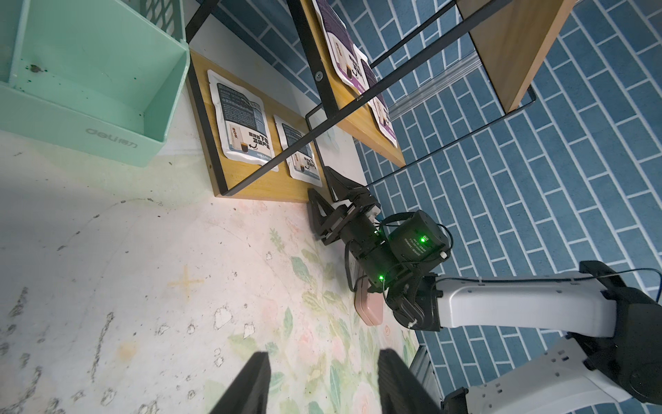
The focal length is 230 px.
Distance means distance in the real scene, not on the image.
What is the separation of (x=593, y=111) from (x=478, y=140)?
0.754 feet

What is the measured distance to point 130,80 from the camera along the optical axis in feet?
0.671

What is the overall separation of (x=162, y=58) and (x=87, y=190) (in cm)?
11.7

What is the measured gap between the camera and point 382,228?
35.5cm

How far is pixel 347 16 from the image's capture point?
48.7 cm

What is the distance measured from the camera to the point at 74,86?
194 mm

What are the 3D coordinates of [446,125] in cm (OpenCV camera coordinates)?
(38.5, -28.2, 72.5)

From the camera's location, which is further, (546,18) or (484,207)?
(484,207)

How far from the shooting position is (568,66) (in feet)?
1.912

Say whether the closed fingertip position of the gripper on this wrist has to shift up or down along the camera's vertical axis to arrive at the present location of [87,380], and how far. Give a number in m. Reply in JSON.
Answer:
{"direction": "down", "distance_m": 0.046}

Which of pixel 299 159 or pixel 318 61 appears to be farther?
pixel 299 159

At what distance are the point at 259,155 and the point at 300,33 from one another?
0.161m

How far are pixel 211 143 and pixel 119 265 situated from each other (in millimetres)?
162

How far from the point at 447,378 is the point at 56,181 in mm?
908

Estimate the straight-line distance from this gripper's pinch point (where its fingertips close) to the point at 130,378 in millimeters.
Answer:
166

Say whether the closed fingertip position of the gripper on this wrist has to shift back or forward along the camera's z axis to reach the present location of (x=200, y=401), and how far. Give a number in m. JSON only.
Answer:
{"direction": "forward", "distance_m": 0.102}

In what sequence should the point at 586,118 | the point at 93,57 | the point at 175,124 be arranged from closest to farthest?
the point at 93,57 < the point at 175,124 < the point at 586,118

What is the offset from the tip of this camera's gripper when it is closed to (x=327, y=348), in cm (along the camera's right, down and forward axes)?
(0.5, 12.9, 25.5)

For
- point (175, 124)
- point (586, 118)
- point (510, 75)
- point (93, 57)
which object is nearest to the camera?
point (93, 57)

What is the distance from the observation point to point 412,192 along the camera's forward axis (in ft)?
2.525

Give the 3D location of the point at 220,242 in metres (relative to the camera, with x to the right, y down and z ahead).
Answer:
(-0.117, 0.021, 0.260)

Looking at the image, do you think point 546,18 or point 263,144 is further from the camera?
point 263,144

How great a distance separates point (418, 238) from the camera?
0.299m

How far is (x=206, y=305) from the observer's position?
0.742 ft

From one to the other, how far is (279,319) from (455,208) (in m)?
0.632

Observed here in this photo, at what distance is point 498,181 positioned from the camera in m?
0.650

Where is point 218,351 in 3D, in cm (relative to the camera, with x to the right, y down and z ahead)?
(-10.1, 11.5, 22.1)
